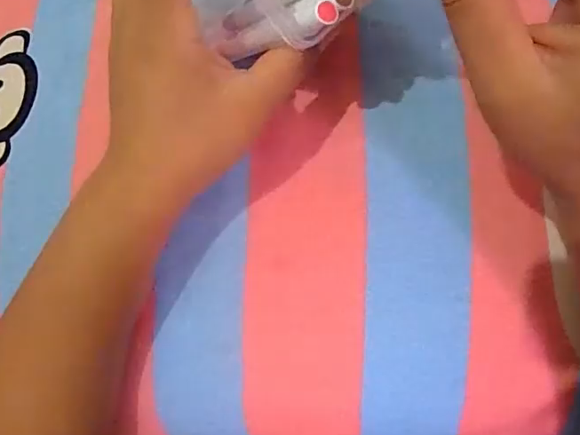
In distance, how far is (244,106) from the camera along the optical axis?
230mm

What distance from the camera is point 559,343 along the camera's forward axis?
9.90 inches

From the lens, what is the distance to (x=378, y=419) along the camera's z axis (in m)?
0.274

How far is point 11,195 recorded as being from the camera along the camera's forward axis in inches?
12.56

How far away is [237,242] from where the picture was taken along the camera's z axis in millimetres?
287

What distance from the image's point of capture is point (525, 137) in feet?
0.509

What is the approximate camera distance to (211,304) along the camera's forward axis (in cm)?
28.8

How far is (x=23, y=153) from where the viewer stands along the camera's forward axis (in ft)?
1.066

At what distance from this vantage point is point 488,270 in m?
0.259

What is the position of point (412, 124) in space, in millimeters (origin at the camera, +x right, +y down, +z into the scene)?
(64, -48, 278)

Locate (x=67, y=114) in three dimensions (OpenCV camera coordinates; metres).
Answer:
(-0.142, -0.068, 0.329)
